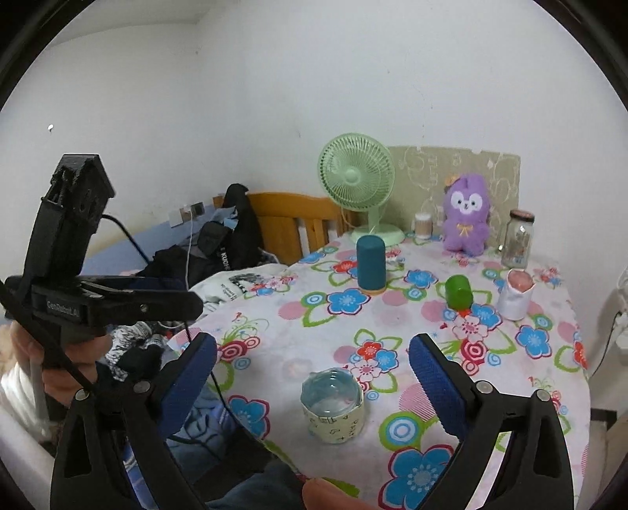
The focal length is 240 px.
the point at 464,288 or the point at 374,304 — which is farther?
the point at 374,304

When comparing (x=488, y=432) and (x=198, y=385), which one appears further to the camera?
(x=198, y=385)

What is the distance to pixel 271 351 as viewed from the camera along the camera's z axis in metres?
0.37

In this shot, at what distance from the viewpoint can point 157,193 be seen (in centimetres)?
118.4

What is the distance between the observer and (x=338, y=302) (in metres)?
0.47

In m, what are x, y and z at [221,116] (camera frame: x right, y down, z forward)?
(-0.507, -0.848, 1.088)

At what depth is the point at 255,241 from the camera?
1.19m

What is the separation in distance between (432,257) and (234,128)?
1.13m

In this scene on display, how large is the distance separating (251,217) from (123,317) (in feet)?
3.56

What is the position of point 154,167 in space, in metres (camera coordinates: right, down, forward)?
(-0.951, -0.607, 1.130)

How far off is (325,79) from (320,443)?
3.261 ft

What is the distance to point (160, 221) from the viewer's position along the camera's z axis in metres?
1.23

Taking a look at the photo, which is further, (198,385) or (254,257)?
(254,257)

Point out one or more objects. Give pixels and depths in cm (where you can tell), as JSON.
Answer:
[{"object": "teal cylinder", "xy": [371, 265], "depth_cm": 44.9}, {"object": "glass jar", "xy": [519, 239]}, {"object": "purple plush toy", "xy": [467, 214], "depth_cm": 53.2}, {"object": "small green cup", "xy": [458, 292], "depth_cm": 36.5}, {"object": "tabletop", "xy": [298, 322], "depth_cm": 42.9}, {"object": "white wrapped cup", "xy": [516, 294], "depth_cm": 29.4}]

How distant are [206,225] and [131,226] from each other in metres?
0.51

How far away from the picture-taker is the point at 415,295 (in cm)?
44.6

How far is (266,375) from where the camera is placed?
1.057 ft

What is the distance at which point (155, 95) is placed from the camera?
0.98 m
